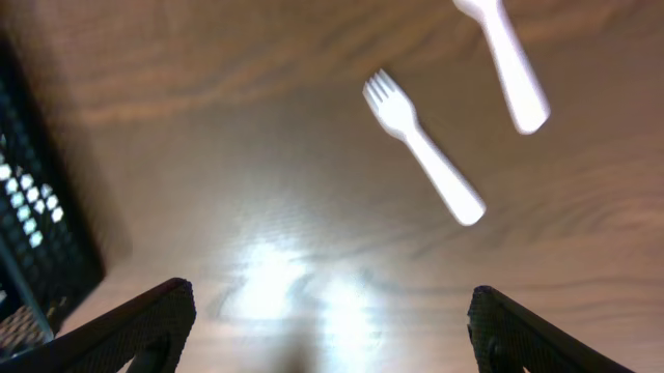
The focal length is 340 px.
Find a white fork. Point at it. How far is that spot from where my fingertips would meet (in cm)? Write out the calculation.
Where the fingertips would meet: at (328, 308), depth ~ 9.5 cm
White fork: at (390, 105), depth ~ 29.0 cm
Ahead = object depth - fingertip depth = 29.0 - 9.5 = 19.5 cm
Right of the fingertips ~ 5.3 cm
Down from the fingertips ~ -10.4 cm
Distance = sqrt(ahead**2 + right**2 + down**2) = sqrt(19.5**2 + 5.3**2 + (-10.4)**2) = 22.7 cm
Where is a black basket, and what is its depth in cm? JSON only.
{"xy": [52, 269], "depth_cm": 30.4}
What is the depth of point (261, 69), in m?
0.292
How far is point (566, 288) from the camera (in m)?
0.321
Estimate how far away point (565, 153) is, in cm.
28.9
